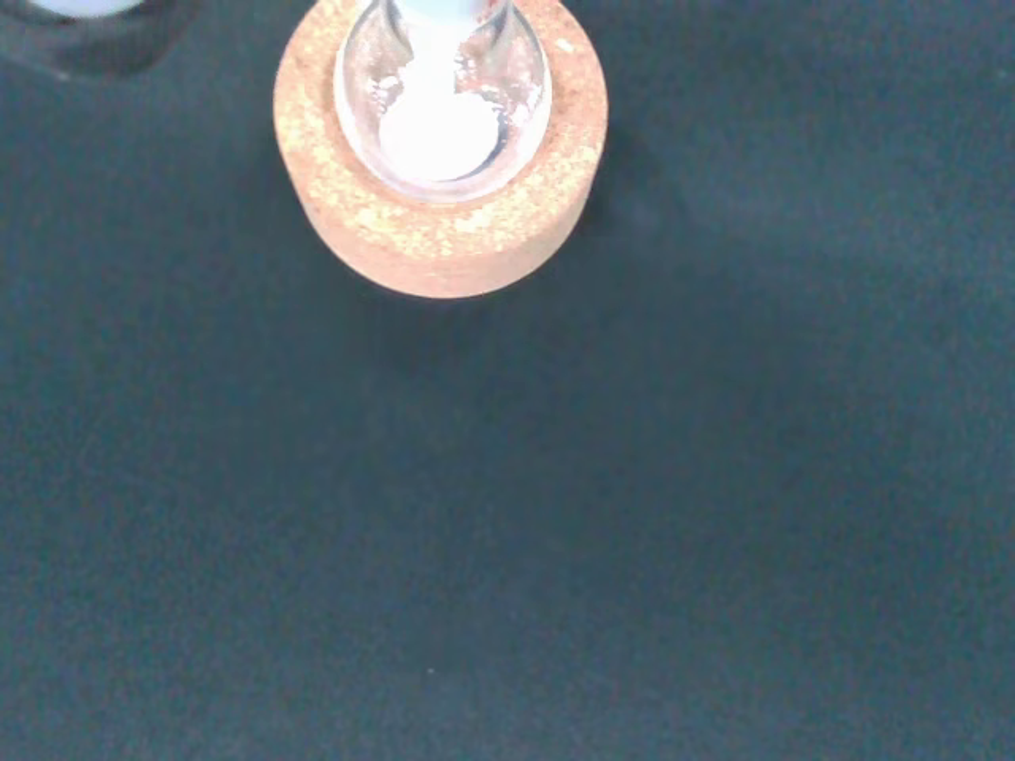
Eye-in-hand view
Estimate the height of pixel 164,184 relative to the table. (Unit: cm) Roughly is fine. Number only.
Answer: 0
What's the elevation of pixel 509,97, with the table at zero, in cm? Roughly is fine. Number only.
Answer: 4
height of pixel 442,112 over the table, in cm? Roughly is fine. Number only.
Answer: 4
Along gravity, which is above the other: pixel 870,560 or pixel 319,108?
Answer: pixel 319,108
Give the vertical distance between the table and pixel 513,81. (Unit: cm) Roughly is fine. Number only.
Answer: 4
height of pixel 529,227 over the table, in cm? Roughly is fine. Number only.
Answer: 3
